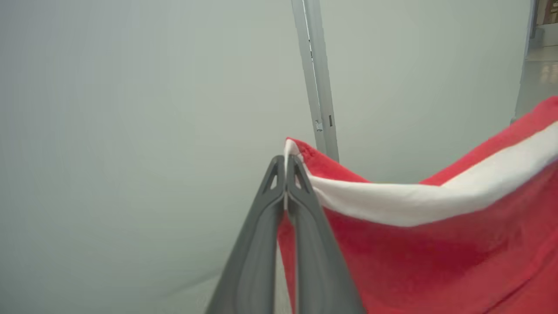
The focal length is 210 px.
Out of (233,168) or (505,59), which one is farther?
(505,59)

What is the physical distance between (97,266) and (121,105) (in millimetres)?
437

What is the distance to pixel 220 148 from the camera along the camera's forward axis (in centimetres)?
55.8

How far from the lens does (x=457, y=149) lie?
85.9 cm

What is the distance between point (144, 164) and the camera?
51.1 centimetres

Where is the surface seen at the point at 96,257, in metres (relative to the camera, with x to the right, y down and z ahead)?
(-0.474, 0.280, 0.534)

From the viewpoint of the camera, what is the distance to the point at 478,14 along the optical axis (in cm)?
71.4

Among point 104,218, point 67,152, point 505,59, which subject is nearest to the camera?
point 67,152

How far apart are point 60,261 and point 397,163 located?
3.446 ft

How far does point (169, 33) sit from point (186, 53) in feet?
0.17

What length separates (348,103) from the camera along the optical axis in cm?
64.1

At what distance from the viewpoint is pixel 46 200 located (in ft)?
1.51

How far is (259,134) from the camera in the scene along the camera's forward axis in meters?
0.58

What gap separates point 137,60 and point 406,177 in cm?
92.2

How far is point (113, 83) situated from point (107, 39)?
0.09m

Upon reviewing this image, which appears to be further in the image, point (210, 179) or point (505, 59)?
point (505, 59)

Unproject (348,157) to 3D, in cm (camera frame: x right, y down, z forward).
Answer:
(22.7, 2.3, 69.4)

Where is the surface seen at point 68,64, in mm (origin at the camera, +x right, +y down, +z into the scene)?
(-430, -176, 414)

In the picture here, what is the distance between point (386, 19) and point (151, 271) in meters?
1.00

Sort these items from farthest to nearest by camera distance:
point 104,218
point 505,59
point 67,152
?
point 505,59 > point 104,218 > point 67,152

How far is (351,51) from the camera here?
60.1 centimetres

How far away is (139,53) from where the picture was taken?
0.45m
